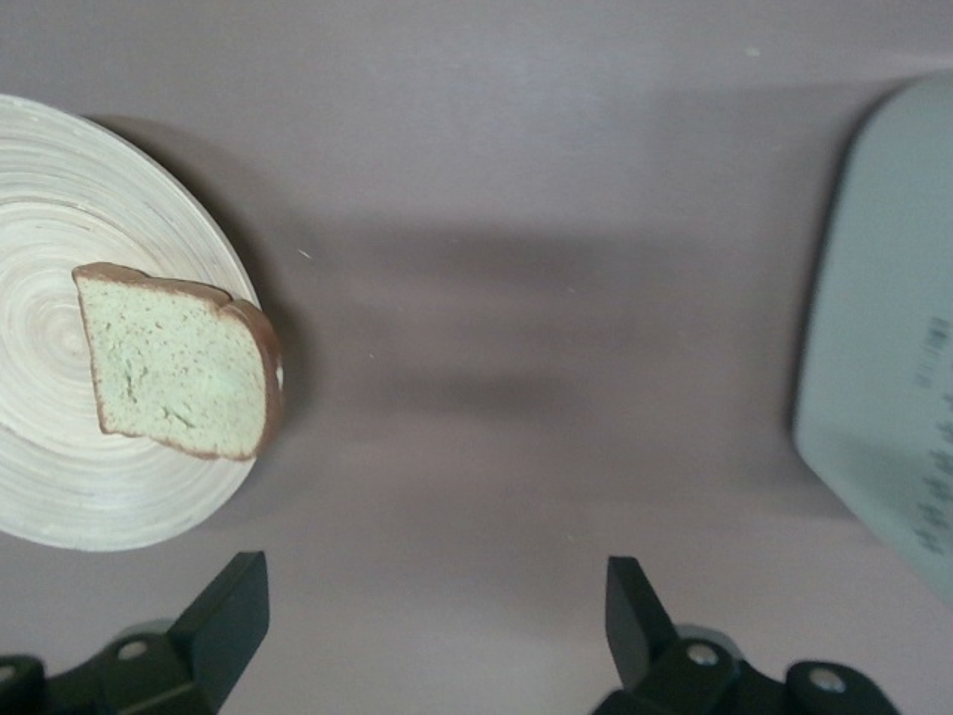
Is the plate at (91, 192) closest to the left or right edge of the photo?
left
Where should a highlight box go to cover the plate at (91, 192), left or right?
left
